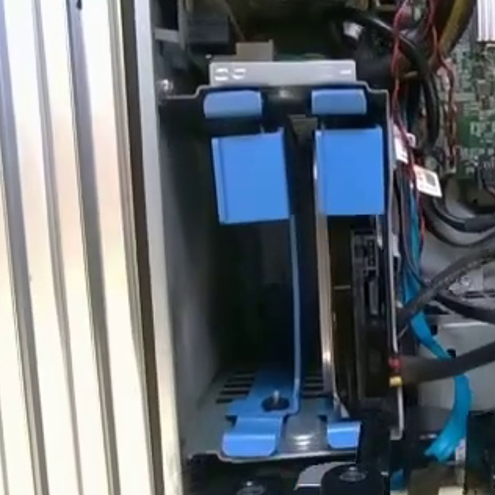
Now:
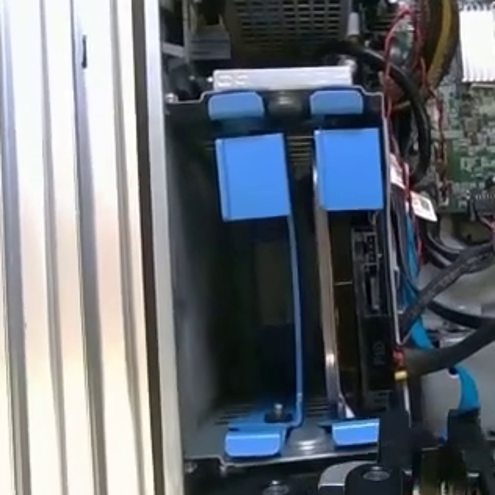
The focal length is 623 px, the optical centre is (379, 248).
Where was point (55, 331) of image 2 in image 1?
[58, 285]
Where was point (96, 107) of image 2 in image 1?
[92, 55]
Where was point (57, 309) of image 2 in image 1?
[59, 264]
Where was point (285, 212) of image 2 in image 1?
[284, 215]
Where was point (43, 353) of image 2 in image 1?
[47, 307]
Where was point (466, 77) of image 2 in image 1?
[481, 36]
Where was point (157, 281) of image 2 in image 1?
[153, 288]
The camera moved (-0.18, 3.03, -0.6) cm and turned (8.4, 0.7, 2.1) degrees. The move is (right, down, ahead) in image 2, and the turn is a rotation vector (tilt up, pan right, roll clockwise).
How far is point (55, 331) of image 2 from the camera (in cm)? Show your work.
Same point in image 1: (58, 285)
Lens distortion: small
Without the rotation = (58, 285) rotated by (-8.4, -0.7, -2.1) degrees = (45, 391)
Disparity in y = 391 − 331 = 60 px
Pixels from centre = 391 − 248 = 143 px
Depth = (focal length × move down − pixels from centre × move ahead) ÷ disparity = (623 × 3.03 − 143 × (-0.6)) ÷ 60 = (1887.69 − (-85.8)) ÷ 60 = 1973.49 ÷ 60 = 32.9 cm
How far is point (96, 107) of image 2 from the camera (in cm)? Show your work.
Same point in image 1: (92, 55)
Lens distortion: small
Without the rotation = (92, 55) rotated by (-8.4, -0.7, -2.1) degrees = (87, 161)
Disparity in y = 161 − 107 = 54 px
Pixels from centre = 161 − 248 = -87 px
Depth = (focal length × move down − pixels from centre × move ahead) ÷ disparity = (623 × 3.03 − (-87) × (-0.6)) ÷ 54 = (1887.69 − 52.2) ÷ 54 = 1835.49 ÷ 54 = 34.0 cm
